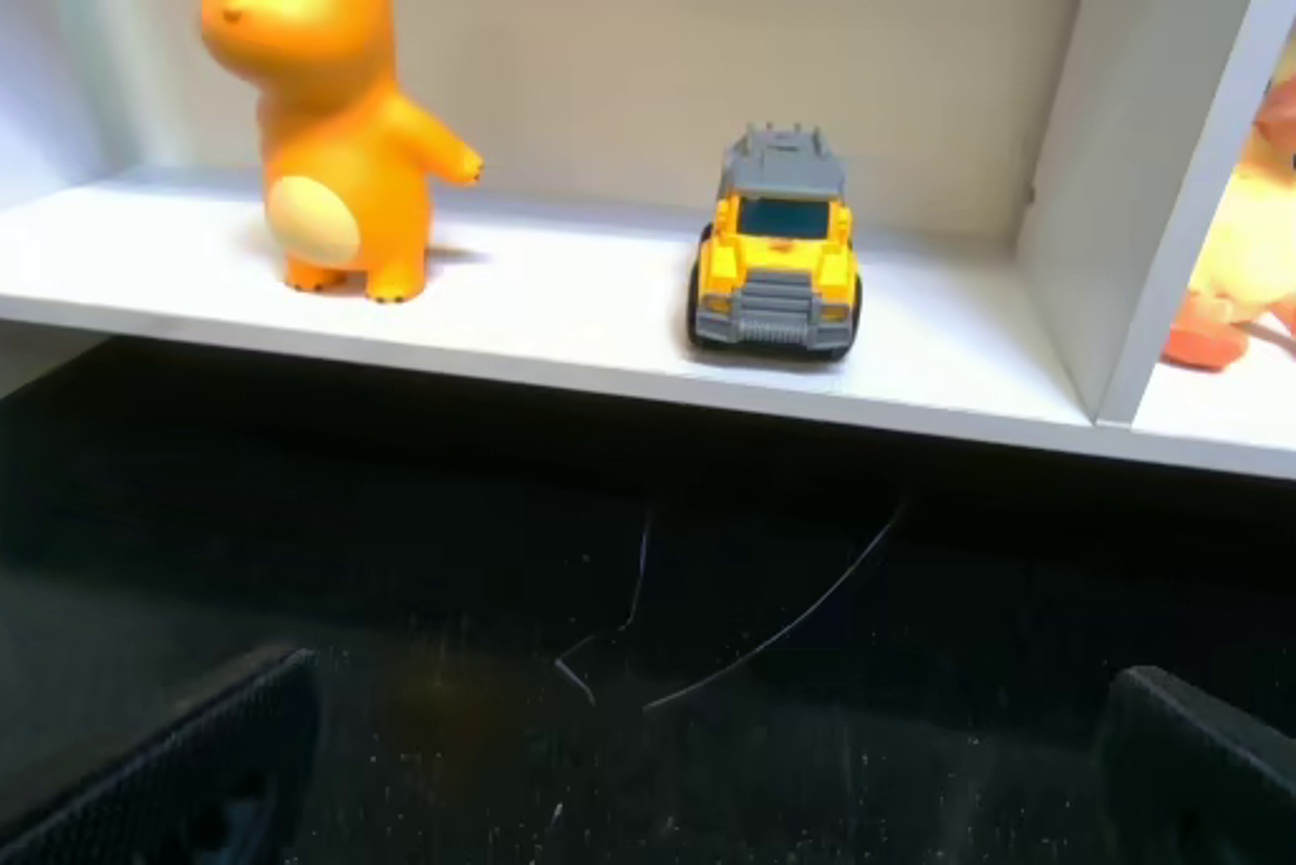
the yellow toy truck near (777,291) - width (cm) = 5.3
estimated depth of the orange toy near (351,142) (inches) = 12.1
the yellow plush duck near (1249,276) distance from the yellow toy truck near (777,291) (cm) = 19.4
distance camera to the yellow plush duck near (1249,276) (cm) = 31.8
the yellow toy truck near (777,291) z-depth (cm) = 28.4
